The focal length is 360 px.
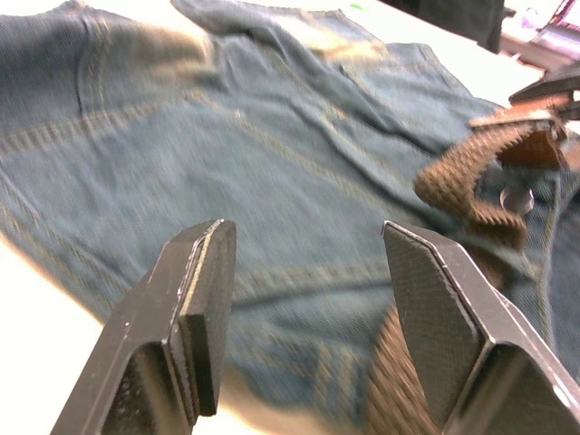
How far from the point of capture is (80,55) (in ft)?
0.670

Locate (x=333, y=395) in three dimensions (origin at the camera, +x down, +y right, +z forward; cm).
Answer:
(6.0, 1.5, 11.8)

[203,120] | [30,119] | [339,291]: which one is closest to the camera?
[339,291]

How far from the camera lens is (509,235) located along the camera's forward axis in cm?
17.2

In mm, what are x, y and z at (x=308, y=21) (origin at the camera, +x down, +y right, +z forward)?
(-268, 29, 492)

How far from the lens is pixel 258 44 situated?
13.06 inches

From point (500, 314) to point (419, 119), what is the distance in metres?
0.289

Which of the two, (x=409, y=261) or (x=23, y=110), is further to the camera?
(x=23, y=110)

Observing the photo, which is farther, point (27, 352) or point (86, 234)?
point (86, 234)

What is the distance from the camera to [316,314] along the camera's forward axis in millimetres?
137

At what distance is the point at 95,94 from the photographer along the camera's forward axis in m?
0.211

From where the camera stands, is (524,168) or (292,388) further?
(524,168)

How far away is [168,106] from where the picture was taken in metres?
0.233

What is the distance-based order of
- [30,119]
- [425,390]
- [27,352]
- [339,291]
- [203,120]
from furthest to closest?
1. [203,120]
2. [30,119]
3. [339,291]
4. [27,352]
5. [425,390]

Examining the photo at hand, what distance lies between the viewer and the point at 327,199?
202mm

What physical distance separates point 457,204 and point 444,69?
337 mm

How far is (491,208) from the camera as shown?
17.7 cm

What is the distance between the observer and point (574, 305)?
0.184m

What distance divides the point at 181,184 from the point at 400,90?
0.886 ft

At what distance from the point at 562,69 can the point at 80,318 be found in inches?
11.79

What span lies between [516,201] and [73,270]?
22.6cm

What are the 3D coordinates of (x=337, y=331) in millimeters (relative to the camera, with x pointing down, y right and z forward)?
(42, 18, 131)
